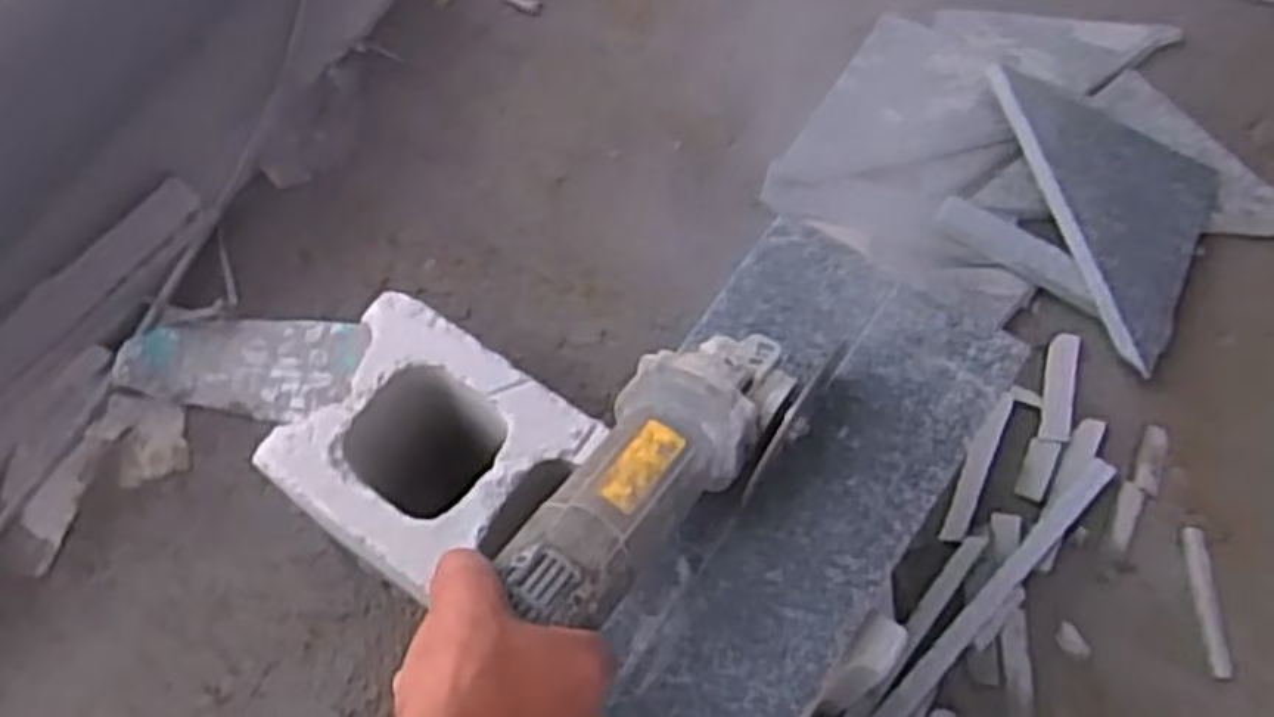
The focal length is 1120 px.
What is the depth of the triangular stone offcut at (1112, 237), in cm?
92.0
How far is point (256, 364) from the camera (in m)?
0.907
